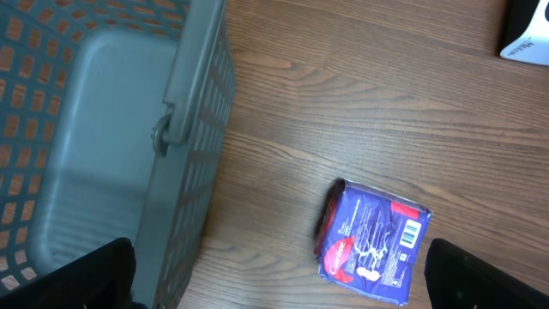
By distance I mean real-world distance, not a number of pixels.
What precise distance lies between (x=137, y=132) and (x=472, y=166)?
19.49 inches

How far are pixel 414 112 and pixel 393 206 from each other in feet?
0.497

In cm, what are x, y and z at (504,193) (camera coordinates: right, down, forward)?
(33.2, 5.5, 40.0)

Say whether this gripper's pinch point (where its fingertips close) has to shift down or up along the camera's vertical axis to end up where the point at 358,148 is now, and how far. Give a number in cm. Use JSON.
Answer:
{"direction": "up", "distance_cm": 4.5}

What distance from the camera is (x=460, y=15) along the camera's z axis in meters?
0.411

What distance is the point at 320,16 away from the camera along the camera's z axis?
41.8 centimetres

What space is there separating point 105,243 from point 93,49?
0.955 ft

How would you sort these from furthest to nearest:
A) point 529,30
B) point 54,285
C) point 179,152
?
point 529,30
point 179,152
point 54,285

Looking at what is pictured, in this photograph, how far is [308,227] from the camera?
1.337ft

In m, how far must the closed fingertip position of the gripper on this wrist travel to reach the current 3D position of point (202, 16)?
0.135

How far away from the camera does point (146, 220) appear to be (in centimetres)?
18.3

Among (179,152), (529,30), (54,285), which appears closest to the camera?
(54,285)

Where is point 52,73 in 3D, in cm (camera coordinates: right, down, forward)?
(-30.2, -11.2, 37.4)

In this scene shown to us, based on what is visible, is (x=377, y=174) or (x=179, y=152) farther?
(x=377, y=174)

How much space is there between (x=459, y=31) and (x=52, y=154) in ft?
2.059

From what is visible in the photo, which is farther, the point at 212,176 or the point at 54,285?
the point at 212,176

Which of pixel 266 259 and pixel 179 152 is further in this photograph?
pixel 266 259

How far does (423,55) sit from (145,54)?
0.416 metres

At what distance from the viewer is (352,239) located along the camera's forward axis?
1.141ft

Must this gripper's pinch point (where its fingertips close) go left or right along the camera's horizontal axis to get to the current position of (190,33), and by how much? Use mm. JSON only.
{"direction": "left", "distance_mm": 48}

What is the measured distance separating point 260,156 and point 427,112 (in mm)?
255

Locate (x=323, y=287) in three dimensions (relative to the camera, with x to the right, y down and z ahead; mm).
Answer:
(70, 193, 405)

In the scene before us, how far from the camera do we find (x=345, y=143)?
1.344 feet

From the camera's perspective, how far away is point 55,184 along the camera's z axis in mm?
410

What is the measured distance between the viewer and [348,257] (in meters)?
0.346

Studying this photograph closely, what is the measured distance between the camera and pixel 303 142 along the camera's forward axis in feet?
1.351

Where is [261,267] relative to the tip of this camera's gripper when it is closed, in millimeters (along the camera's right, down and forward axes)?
(-20, 130, 313)
